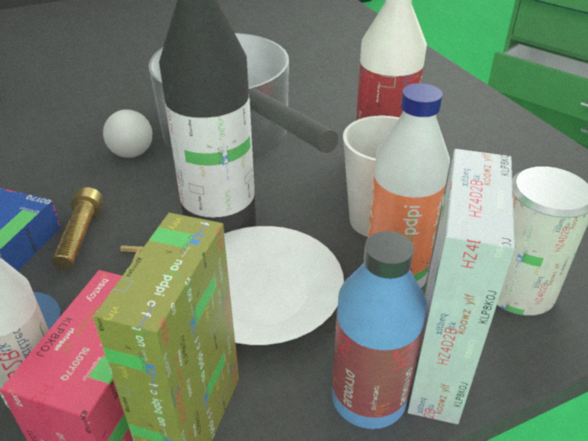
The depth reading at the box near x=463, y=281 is 14.1 in.
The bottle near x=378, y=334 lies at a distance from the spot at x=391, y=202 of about 5.7 in.
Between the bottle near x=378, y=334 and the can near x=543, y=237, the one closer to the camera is the bottle.
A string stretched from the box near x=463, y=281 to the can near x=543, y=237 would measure 5.9 in.
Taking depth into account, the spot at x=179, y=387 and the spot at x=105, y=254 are 10.9 in apart.
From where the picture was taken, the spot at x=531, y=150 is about 29.2 in away.
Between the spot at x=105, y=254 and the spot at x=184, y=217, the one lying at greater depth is the spot at x=105, y=254.
